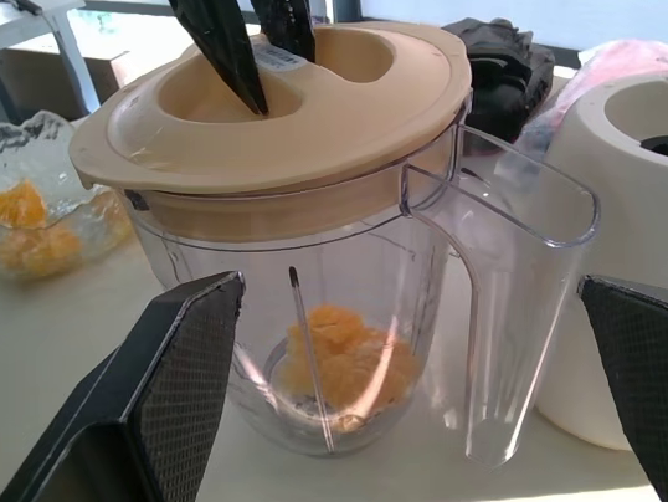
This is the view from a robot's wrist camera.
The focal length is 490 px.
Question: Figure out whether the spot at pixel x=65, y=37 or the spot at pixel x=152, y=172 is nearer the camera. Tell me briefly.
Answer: Closer: the spot at pixel x=152, y=172

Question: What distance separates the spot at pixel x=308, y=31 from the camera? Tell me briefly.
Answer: Somewhere near 17.9 cm.

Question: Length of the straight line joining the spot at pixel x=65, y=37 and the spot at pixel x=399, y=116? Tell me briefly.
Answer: Best guess: 141.4 cm.

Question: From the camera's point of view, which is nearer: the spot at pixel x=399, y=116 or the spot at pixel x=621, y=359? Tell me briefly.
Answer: The spot at pixel x=621, y=359.

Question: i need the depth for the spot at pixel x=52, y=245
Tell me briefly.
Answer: It's roughly 36.3 cm from the lens.

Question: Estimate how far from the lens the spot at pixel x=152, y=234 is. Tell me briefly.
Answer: That's 14.8 cm.

